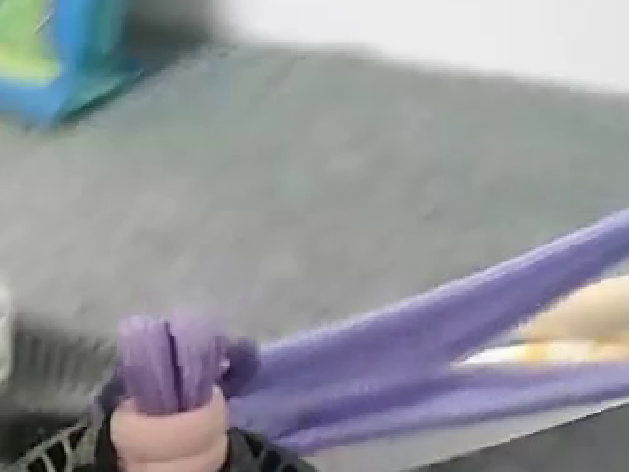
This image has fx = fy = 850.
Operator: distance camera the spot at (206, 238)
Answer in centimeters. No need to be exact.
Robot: 44 centimeters
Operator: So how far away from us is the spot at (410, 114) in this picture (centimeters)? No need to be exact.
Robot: 51 centimeters
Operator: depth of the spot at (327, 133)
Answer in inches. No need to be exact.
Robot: 20 inches
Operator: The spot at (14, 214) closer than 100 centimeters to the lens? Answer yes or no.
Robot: yes
